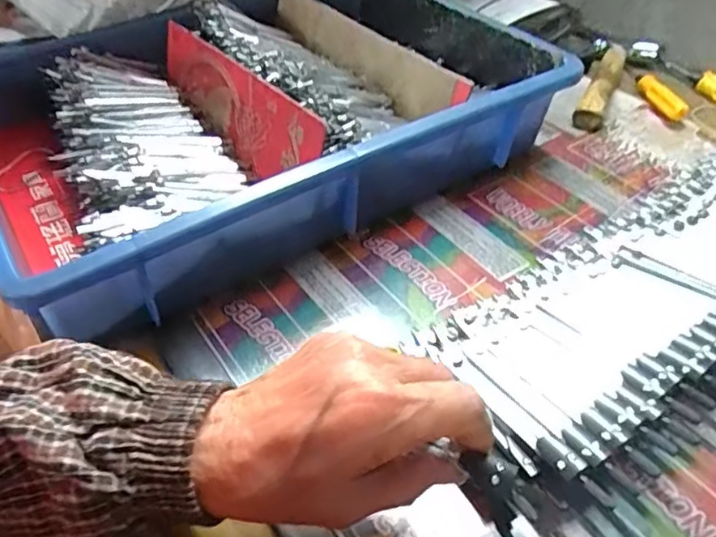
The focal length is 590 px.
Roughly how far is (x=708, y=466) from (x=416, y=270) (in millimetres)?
195

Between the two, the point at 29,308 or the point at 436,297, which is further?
the point at 436,297

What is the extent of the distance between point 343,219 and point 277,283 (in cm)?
6.4

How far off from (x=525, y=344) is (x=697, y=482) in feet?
0.344

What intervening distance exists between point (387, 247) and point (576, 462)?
0.638ft

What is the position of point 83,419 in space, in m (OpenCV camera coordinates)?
(-0.109, 0.060, 0.226)

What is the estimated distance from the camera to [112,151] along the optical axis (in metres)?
0.430

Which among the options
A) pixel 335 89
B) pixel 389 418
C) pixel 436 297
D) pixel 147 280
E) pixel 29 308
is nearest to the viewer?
pixel 389 418

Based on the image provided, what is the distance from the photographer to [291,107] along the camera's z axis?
41.0 centimetres

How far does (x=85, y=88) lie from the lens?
0.460 m

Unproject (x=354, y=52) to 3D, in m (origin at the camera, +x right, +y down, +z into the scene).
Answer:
(-0.004, -0.177, 0.494)

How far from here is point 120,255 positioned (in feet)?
0.998

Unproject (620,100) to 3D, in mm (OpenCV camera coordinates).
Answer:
(236, -151, 570)

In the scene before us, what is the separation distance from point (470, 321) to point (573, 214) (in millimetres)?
150

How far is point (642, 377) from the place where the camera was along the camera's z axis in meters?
0.325

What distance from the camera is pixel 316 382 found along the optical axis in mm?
220

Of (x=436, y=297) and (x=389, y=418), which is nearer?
(x=389, y=418)

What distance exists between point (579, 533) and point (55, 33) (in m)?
0.521

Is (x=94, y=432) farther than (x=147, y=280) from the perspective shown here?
No

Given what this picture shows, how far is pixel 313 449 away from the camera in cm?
20.9

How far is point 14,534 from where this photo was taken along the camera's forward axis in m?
0.235

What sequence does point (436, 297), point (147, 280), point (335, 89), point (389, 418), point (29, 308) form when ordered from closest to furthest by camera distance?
1. point (389, 418)
2. point (29, 308)
3. point (147, 280)
4. point (436, 297)
5. point (335, 89)

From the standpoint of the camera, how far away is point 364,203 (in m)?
0.416
